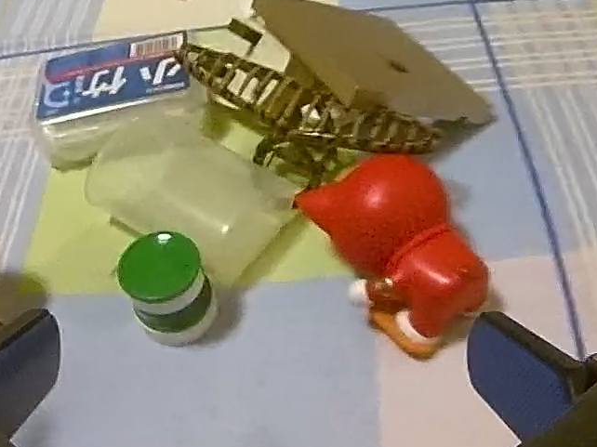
Give me the width of the green lid at x=159, y=266, please. (Unit: centimeters)
3.1 centimeters

